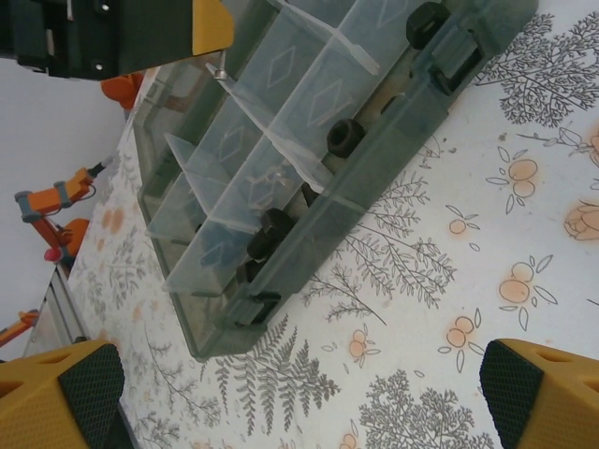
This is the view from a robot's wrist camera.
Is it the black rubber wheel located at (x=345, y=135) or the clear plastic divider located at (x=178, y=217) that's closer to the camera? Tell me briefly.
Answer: The black rubber wheel is closest.
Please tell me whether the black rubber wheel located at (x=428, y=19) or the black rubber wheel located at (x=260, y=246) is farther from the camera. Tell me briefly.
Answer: The black rubber wheel located at (x=260, y=246), I'd say.
